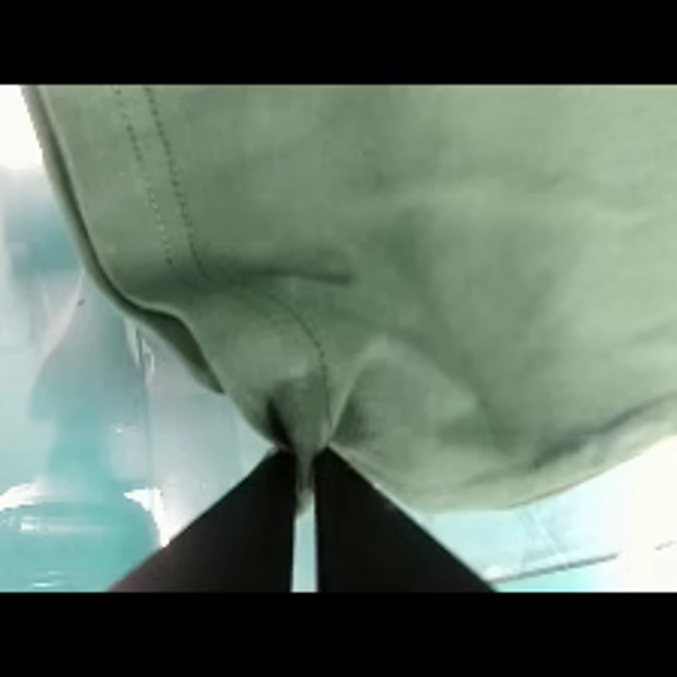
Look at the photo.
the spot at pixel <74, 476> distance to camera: 9 inches
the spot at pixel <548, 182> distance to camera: 8 inches
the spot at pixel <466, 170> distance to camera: 8 inches
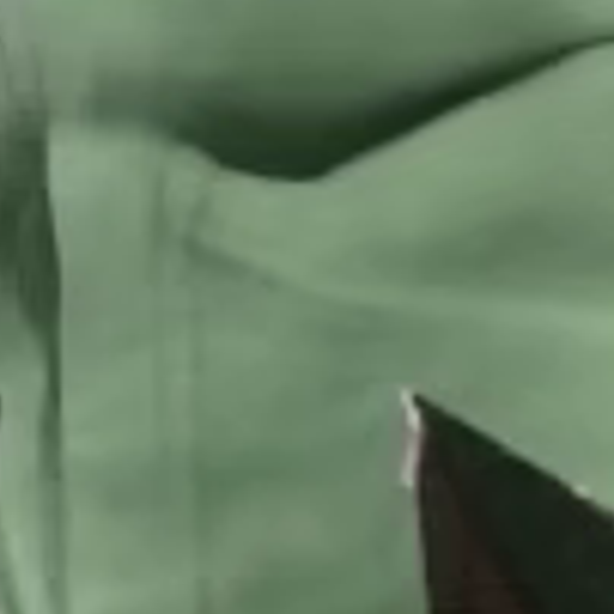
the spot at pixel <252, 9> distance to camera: 9 inches
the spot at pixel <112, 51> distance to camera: 9 inches
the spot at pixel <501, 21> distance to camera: 9 inches
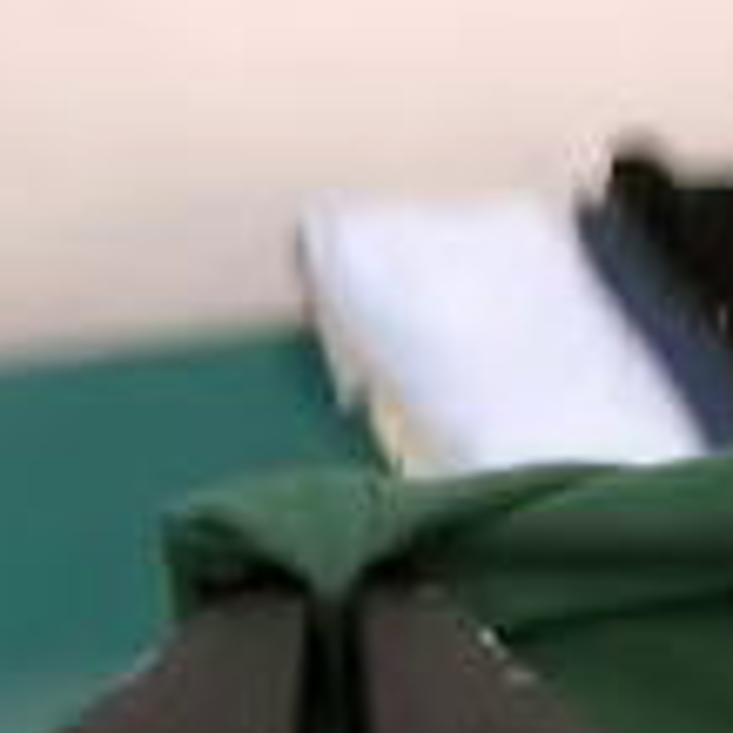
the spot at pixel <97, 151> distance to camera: 30 inches
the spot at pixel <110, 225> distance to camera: 31 inches
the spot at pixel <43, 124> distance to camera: 29 inches
